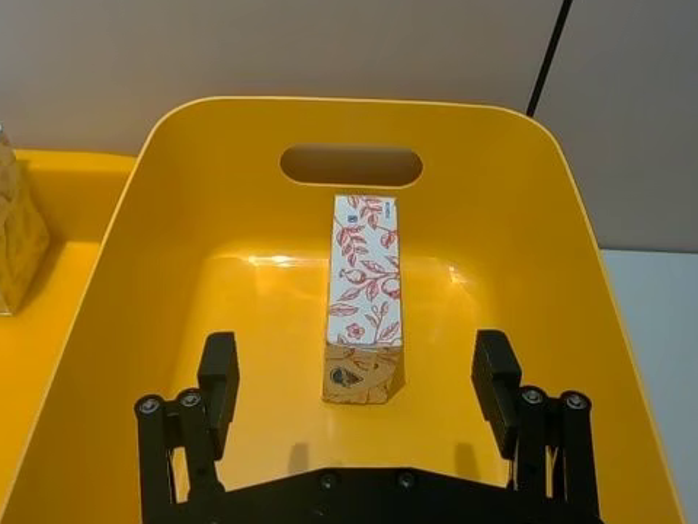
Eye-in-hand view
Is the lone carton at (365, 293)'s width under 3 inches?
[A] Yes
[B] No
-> A
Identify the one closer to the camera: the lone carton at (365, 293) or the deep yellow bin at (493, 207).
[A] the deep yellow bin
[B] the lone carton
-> B
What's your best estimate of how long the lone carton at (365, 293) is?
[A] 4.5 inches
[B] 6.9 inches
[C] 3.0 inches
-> A
